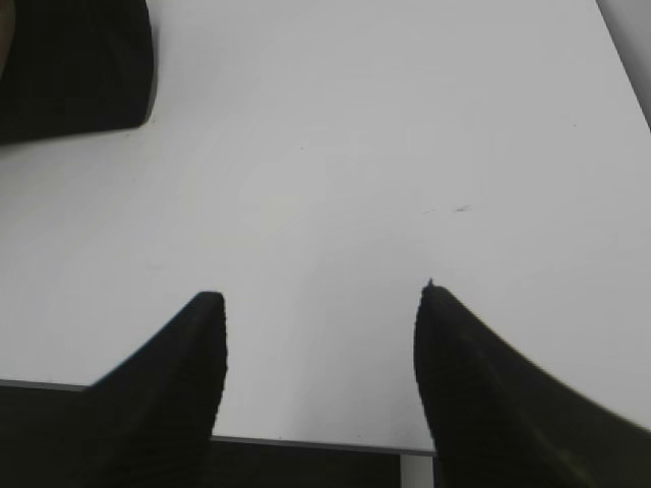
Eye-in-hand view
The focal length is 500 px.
> Could you tell me how far to the left or right the bag seen at [71, 66] is from the fingers?
Probably 18.3 cm left.
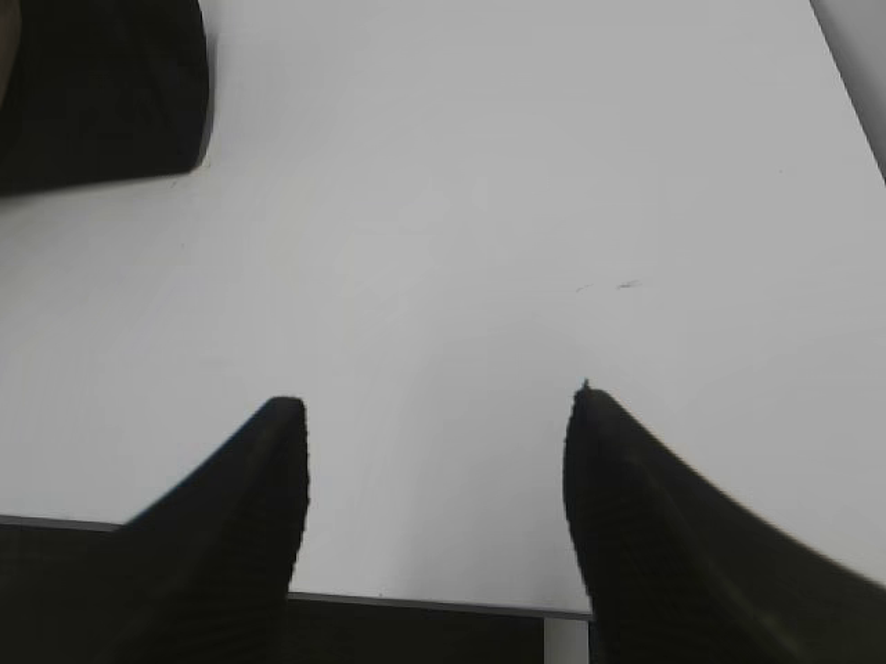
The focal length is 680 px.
> Could you tell me how far to the left or right the bag seen at [104, 90] is from the fingers?
Probably 18.0 cm left.
